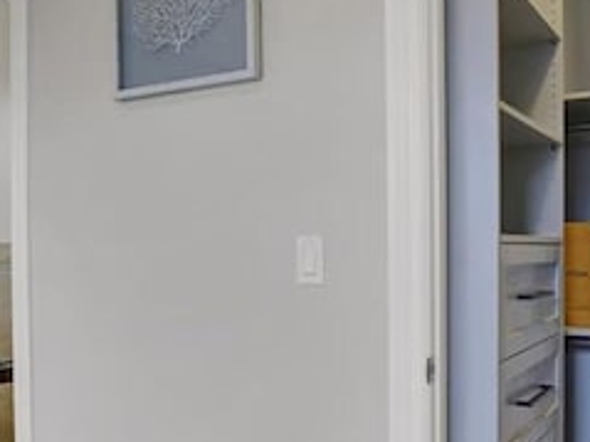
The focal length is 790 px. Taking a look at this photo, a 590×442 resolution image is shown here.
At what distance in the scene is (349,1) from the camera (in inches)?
68.4

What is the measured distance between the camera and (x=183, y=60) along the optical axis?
192 centimetres

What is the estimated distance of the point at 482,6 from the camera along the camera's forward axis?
1730 mm

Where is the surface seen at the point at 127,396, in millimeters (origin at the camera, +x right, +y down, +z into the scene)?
(-436, 455, 1987)

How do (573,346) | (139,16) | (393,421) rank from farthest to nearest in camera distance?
(573,346), (139,16), (393,421)

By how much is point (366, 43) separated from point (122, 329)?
3.04 feet

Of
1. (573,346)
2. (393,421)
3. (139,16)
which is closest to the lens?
(393,421)

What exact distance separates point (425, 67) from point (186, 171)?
2.01ft

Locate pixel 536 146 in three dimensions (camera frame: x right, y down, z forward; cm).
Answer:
(72, -22, 253)

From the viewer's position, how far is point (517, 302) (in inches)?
78.2

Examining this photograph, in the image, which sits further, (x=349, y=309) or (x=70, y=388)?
(x=70, y=388)

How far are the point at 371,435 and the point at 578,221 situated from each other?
155 centimetres

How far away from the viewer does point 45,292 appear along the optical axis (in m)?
2.14

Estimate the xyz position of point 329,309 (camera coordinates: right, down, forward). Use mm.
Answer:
(69, 195, 1731)

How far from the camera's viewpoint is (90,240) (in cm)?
207

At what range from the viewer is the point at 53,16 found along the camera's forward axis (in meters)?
2.15

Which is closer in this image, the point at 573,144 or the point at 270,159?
the point at 270,159

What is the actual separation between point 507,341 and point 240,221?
660mm

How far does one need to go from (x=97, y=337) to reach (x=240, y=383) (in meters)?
0.46

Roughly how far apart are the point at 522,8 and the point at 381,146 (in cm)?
80

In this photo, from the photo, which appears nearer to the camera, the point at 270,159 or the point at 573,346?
the point at 270,159

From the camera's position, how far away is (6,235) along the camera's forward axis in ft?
13.8

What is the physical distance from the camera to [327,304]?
1.73 m
